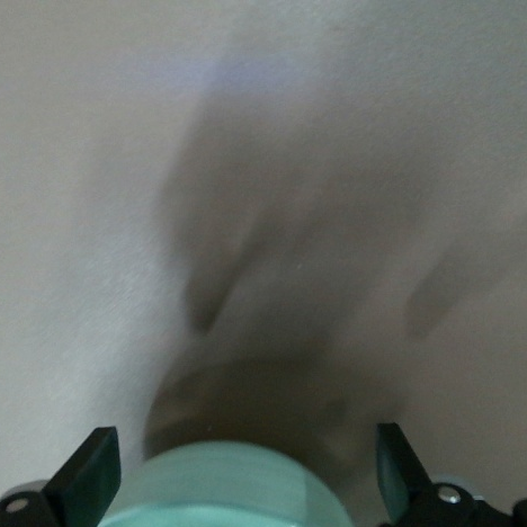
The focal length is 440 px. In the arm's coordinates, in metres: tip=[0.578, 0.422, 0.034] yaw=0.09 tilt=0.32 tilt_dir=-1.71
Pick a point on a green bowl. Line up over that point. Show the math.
Green bowl: pixel (224, 490)
Where the gripper would land: (260, 367)
Offset right in the image: about -0.009 m
Offset up in the image: about -0.017 m
Image right, in the arm's axes = (cos(yaw), sin(yaw)) = (cos(0.09), sin(0.09)) = (0.996, 0.090)
Image up, in the arm's axes = (-sin(yaw), cos(yaw)) = (-0.090, 0.996)
Move = offset right * image right + offset up * image up = -0.009 * (0.996, 0.090) + (-0.017) * (-0.090, 0.996) = (-0.007, -0.018) m
New position = tip + move = (0.578, 0.422) + (-0.007, -0.018) = (0.571, 0.404) m
Length of the move = sqrt((-0.007)^2 + (-0.018)^2) = 0.019 m
Lined up to begin with (within 0.02 m)? 0.019 < 0.02, so yes
